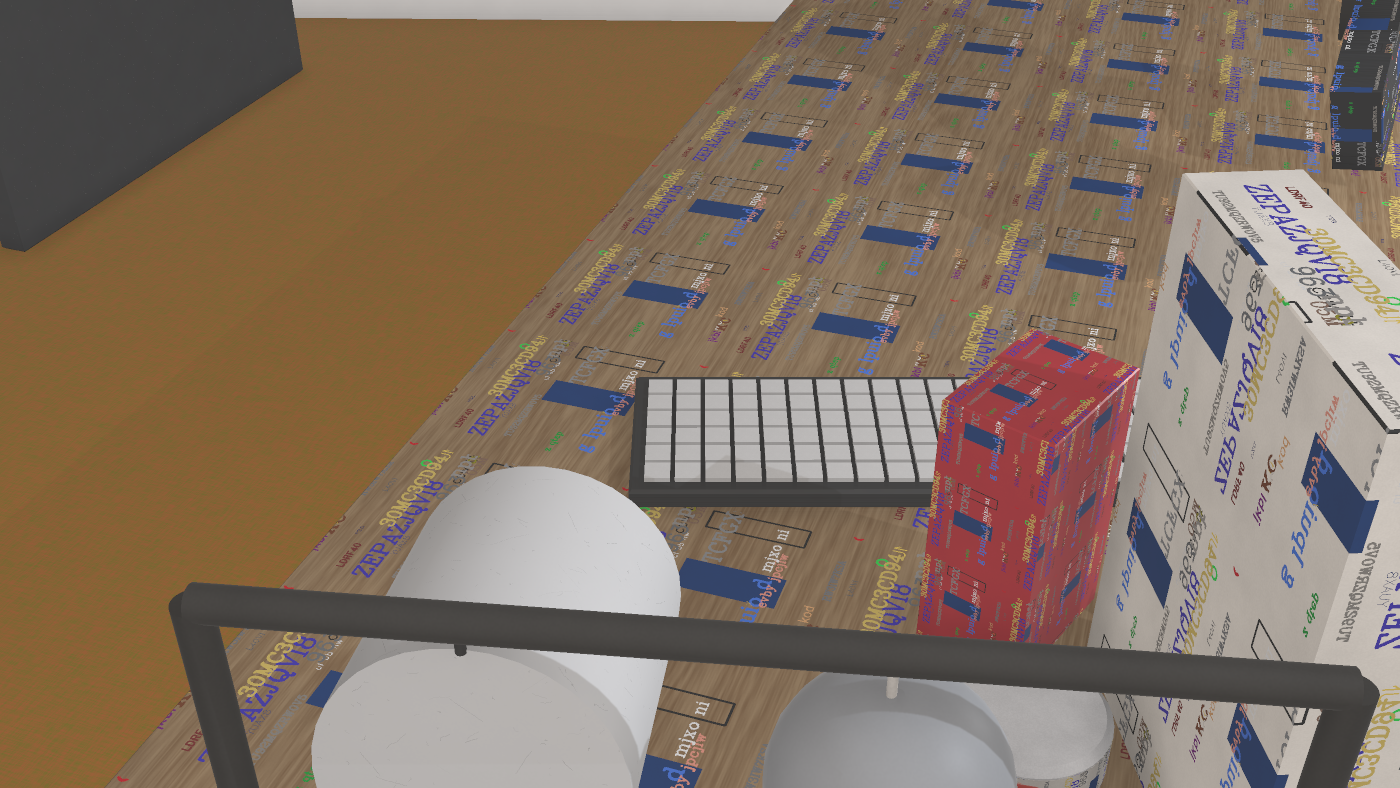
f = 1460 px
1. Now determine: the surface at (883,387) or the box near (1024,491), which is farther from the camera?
the surface at (883,387)
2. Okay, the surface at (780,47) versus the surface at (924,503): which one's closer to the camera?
the surface at (924,503)
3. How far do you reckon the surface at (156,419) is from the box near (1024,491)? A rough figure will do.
~1689 millimetres
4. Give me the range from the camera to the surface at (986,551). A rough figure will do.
~750 millimetres
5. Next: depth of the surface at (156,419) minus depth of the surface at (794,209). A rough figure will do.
~868 millimetres
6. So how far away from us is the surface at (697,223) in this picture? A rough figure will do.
~1224 millimetres
